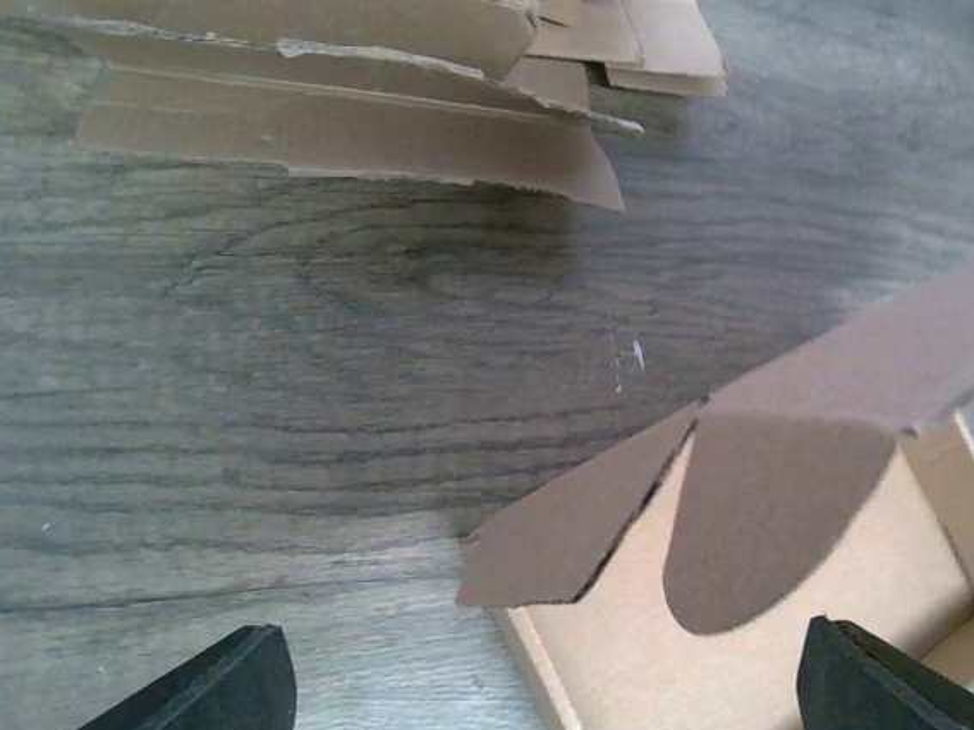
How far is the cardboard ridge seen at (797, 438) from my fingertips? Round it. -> roughly 2 in
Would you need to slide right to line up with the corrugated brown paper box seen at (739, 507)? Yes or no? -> yes
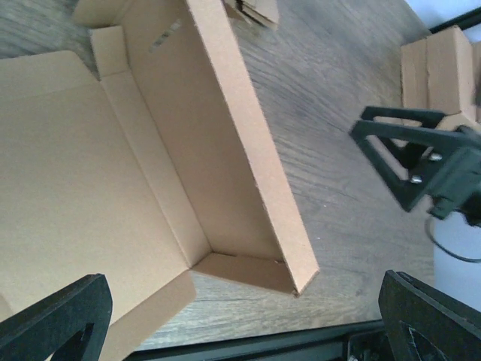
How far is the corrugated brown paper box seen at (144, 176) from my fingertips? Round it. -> roughly 8 in
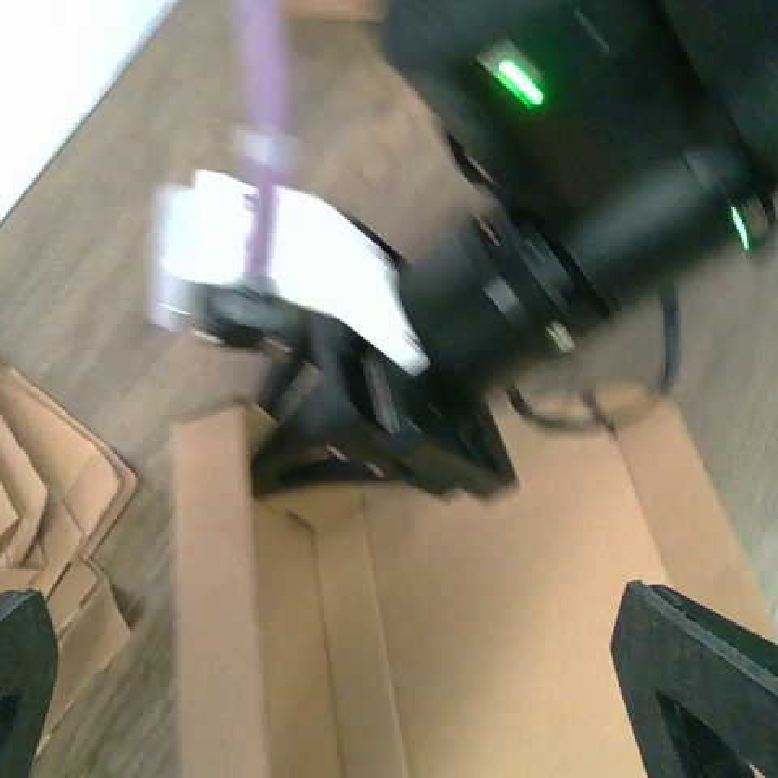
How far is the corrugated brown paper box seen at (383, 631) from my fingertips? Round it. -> roughly 9 in
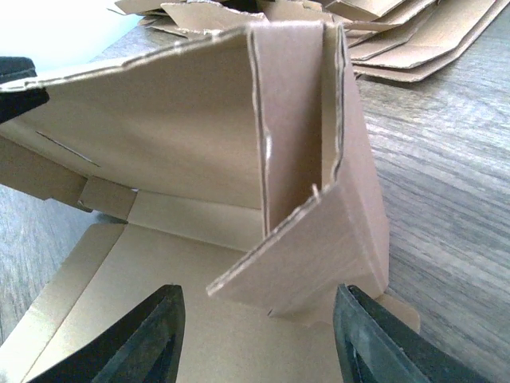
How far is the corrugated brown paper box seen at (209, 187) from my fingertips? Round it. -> roughly 4 in
